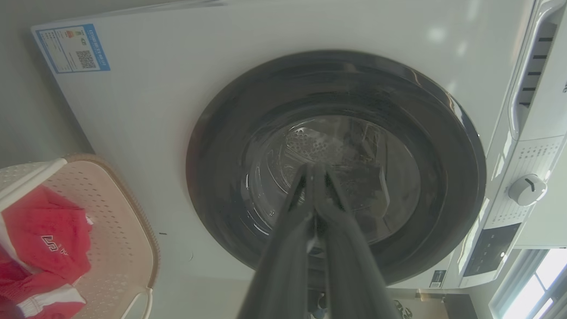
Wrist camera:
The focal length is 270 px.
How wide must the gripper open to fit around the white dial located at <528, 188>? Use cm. 5.5 cm
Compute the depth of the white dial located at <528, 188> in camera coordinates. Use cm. 43.8 cm
